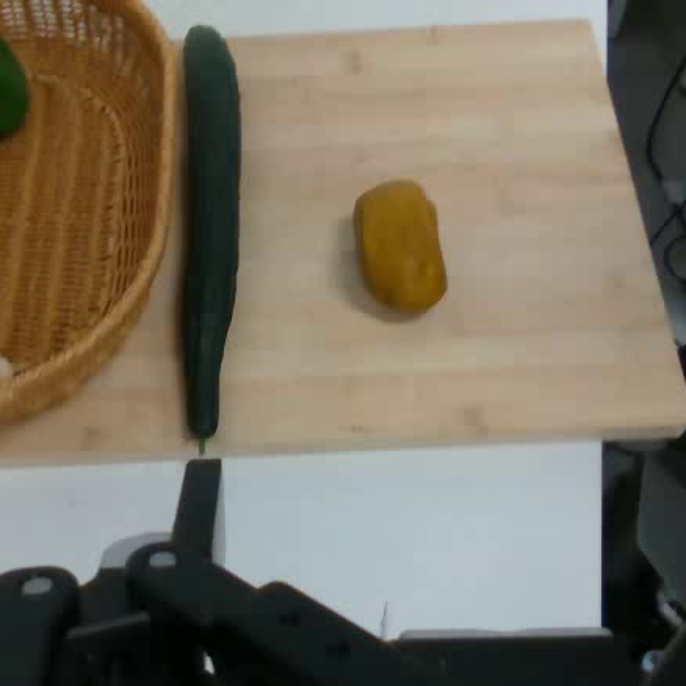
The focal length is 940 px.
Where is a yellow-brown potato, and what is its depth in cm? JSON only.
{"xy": [395, 215], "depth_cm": 60.9}
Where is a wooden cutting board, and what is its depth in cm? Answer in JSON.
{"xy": [545, 343], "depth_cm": 61.7}
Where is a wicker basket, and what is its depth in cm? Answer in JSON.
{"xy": [44, 223], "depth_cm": 66.6}
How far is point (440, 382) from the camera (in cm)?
60.4
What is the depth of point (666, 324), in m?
0.621
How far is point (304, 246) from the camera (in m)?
0.659
